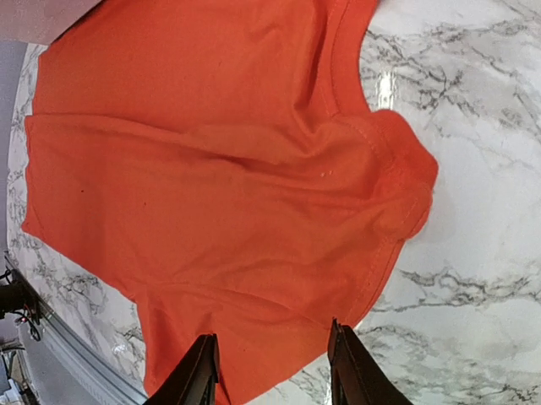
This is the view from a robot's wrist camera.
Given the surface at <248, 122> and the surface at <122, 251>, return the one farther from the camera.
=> the surface at <122, 251>
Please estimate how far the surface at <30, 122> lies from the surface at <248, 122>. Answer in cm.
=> roughly 49.5 cm
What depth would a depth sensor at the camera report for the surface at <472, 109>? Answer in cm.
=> roughly 13.2 cm
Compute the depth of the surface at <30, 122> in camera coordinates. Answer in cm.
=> roughly 41.5 cm
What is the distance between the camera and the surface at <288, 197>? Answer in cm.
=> roughly 17.8 cm
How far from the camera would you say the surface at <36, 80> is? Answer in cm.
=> roughly 42.5 cm
